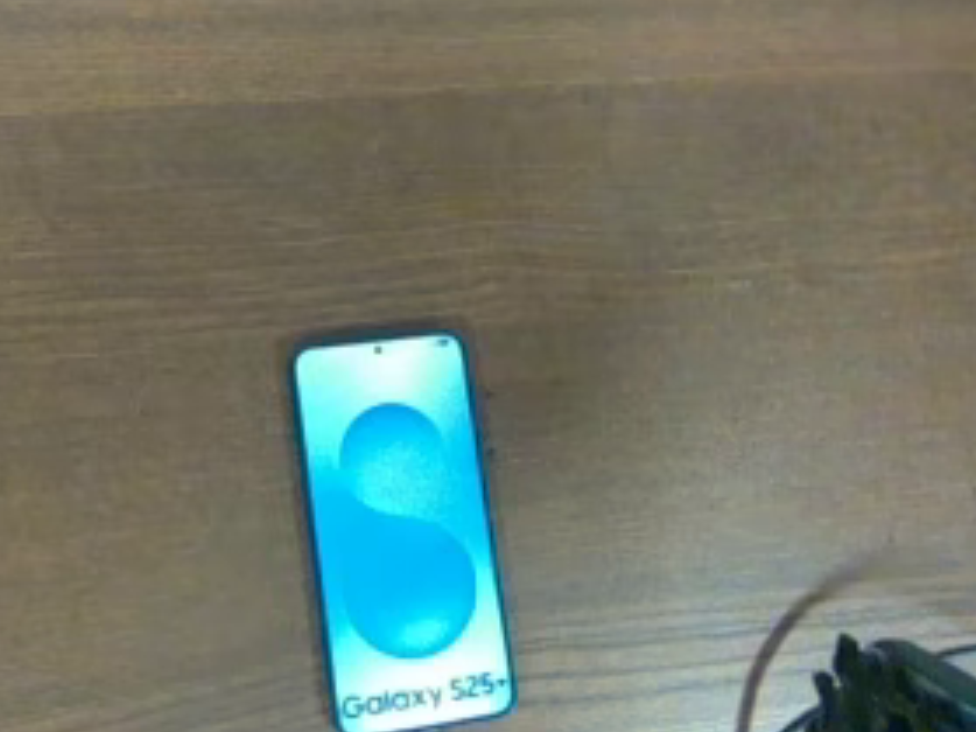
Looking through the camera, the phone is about 18.8 in away.
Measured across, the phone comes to 2.9 in.
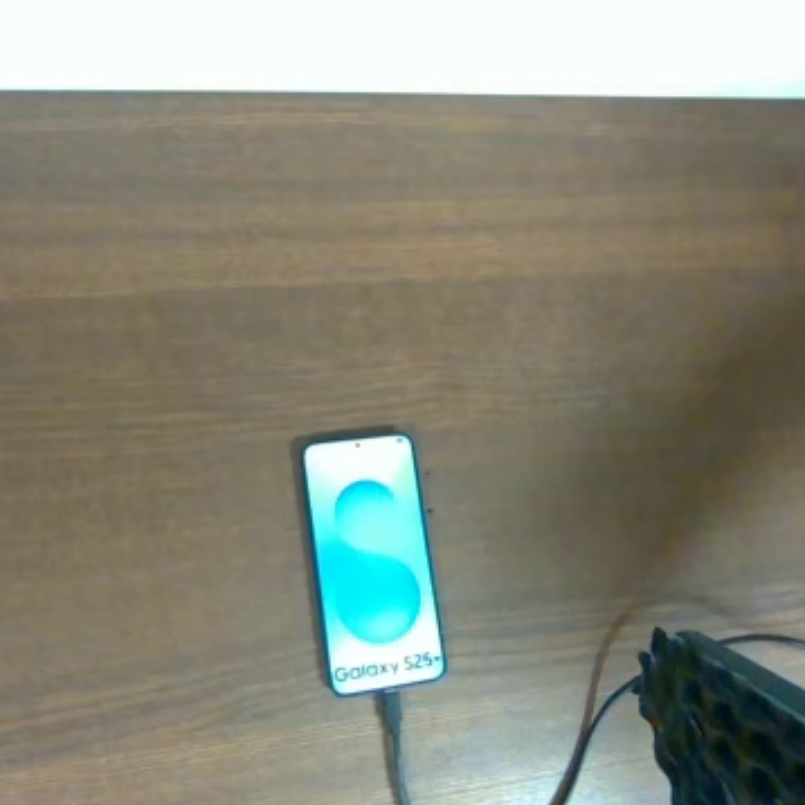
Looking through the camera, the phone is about 18.8 in away.
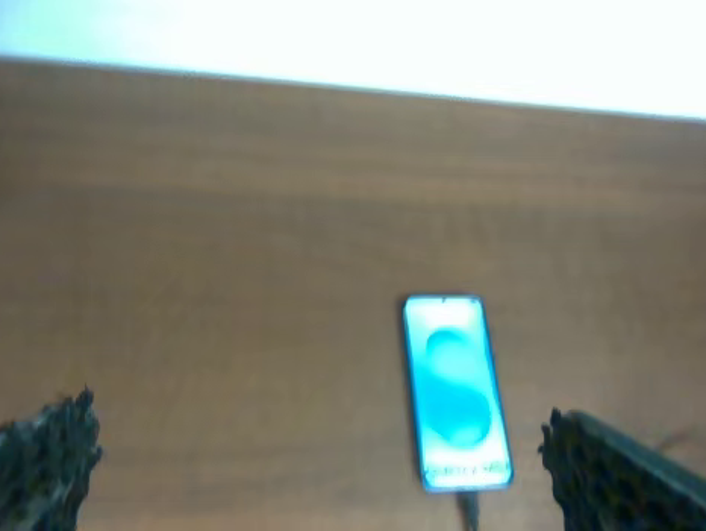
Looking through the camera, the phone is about 16.1 in away.
